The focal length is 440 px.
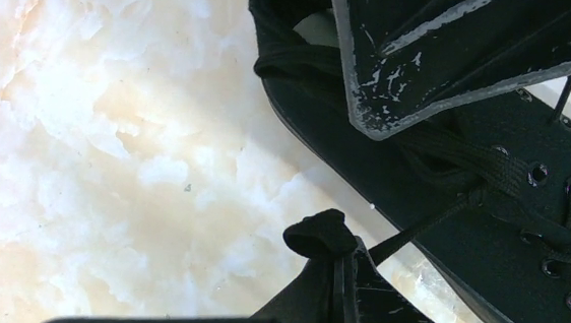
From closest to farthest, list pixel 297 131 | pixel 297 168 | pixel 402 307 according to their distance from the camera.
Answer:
1. pixel 402 307
2. pixel 297 131
3. pixel 297 168

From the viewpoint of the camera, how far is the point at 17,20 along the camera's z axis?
248 millimetres

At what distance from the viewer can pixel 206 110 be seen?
0.736 feet

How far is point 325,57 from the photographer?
0.153 m

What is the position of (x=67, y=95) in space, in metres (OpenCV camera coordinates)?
(-0.109, -0.033, 0.240)

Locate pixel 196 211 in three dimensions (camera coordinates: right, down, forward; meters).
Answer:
(-0.043, 0.025, 0.222)

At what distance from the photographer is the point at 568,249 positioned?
0.469ft

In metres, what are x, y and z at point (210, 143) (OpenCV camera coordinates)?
(-0.036, -0.008, 0.223)

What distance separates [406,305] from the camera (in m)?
0.089

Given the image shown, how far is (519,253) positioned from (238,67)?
15.3cm

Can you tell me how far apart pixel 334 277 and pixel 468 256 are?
0.270 ft

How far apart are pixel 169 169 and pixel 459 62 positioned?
16.0cm

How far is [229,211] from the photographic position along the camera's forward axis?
0.716 ft

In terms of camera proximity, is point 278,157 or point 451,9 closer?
point 451,9

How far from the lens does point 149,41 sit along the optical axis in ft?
0.764

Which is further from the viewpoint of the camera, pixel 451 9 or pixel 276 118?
pixel 276 118

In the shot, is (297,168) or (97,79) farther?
(97,79)

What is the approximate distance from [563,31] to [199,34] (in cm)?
17.8

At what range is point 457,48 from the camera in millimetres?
101

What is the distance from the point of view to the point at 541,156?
0.147m

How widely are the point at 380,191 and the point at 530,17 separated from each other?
9.5 cm

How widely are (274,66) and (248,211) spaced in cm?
7.9

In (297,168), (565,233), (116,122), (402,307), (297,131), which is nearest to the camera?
(402,307)
